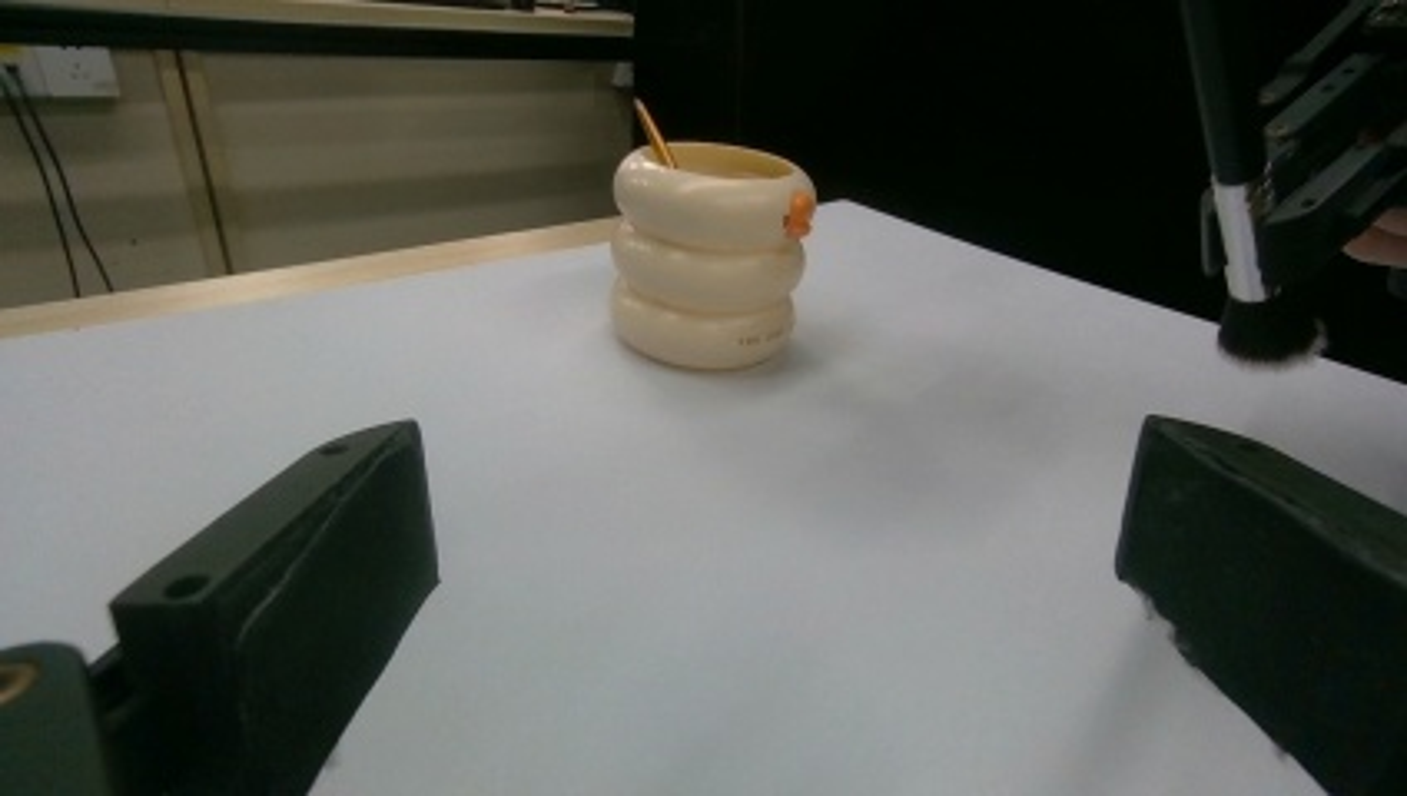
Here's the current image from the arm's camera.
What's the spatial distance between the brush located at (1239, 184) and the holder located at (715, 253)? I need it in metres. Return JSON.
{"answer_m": 0.206}

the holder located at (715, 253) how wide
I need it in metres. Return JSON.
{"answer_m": 0.097}

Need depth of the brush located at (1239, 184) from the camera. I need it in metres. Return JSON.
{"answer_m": 0.188}

